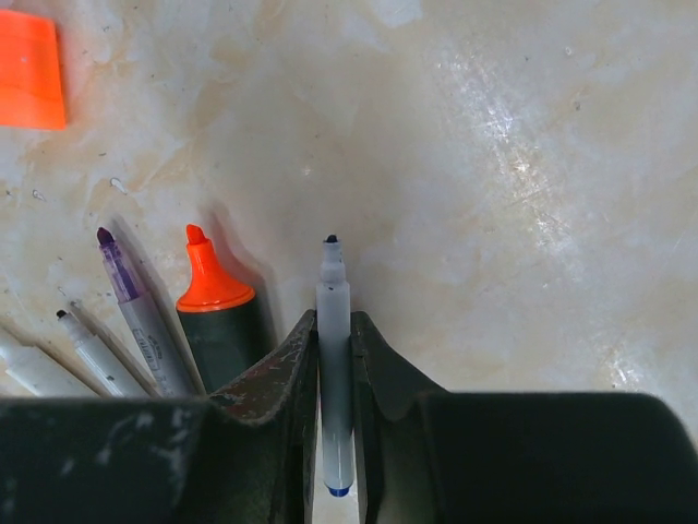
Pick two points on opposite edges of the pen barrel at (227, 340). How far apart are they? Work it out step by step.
True size ≈ 2.6 cm
Edge pixels: (192, 352), (264, 328)
Size in pixels = √((264 - 192)² + (352 - 328)²) = 76 px
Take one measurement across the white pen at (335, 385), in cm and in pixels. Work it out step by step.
True size ≈ 8.4 cm
Edge pixels: (331, 235), (338, 496)
Size in pixels = √((338 - 331)² + (496 - 235)²) = 261 px
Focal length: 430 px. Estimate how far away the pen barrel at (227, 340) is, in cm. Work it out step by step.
Depth = focal length · true size / size in pixels = 430 · 2.6 / 76 = 14.7 cm
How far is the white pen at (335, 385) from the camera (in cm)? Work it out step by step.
Depth = focal length · true size / size in pixels = 430 · 8.4 / 261 = 13.8 cm
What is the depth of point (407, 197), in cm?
13.5
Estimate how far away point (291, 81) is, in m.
0.127
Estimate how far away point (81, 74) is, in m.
0.131
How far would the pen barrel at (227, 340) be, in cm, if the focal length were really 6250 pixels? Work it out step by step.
Depth = focal length · true size / size in pixels = 6250 · 2.6 / 76 = 213.8 cm
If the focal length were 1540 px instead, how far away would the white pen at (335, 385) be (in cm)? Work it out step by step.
Depth = focal length · true size / size in pixels = 1540 · 8.4 / 261 = 49.6 cm
